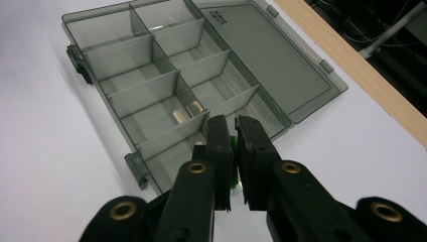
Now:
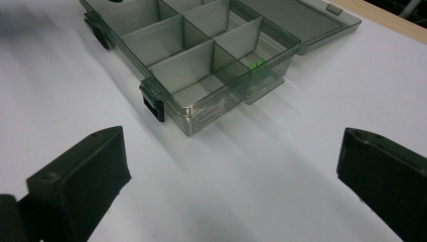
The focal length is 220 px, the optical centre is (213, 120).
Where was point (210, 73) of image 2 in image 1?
[198, 131]
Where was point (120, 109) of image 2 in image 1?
[100, 166]
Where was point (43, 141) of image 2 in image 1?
[9, 201]
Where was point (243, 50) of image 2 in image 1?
[234, 107]
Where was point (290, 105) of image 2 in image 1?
hidden
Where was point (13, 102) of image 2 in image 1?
out of view
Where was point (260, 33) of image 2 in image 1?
[253, 95]
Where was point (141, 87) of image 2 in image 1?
[127, 159]
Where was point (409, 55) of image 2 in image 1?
[379, 130]
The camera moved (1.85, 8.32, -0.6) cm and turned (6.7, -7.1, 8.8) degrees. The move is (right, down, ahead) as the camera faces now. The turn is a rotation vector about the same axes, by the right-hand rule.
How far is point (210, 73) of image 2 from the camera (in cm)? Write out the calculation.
In image 1: (198, 131)
Lens distortion: small
Without the rotation = (198, 131) rotated by (-6.7, 7.1, -8.8) degrees = (229, 157)
Parallax in y = 157 - 73 = 84 px
Pixels from centre = 157 - 120 = 37 px
Depth = (focal length * move down - pixels from centre * move ahead) / parallax = (220 * 8.32 - 37 * (-0.6)) / 84 = (1830.4 - (-22.2)) / 84 = 1852.6 / 84 = 22.1 cm
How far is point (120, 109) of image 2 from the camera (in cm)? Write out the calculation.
In image 1: (100, 166)
Lens distortion: small
Without the rotation = (100, 166) rotated by (-6.7, 7.1, -8.8) degrees = (139, 205)
Parallax in y = 205 - 109 = 96 px
Pixels from centre = 205 - 120 = 85 px
Depth = (focal length * move down - pixels from centre * move ahead) / parallax = (220 * 8.32 - 85 * (-0.6)) / 96 = (1830.4 - (-51)) / 96 = 1881.4 / 96 = 19.6 cm
